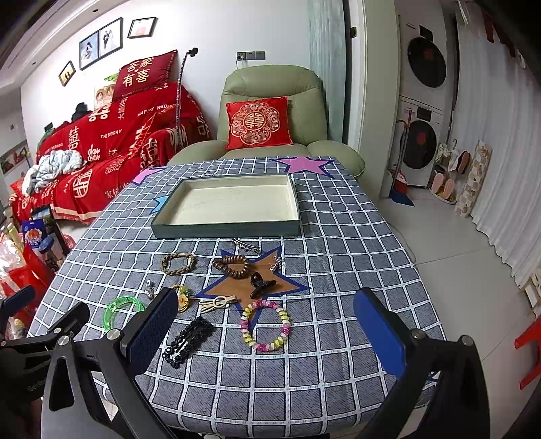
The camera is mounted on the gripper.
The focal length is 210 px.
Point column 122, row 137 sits 143.0 cm from the camera.
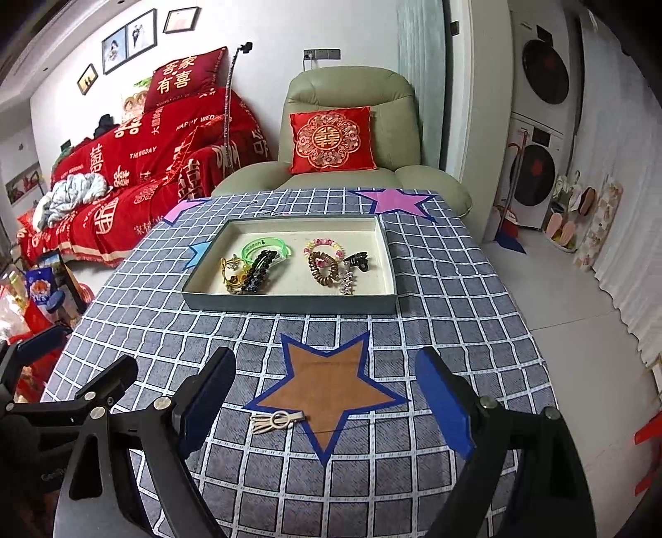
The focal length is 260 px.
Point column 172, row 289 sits 37.4 cm from the camera.
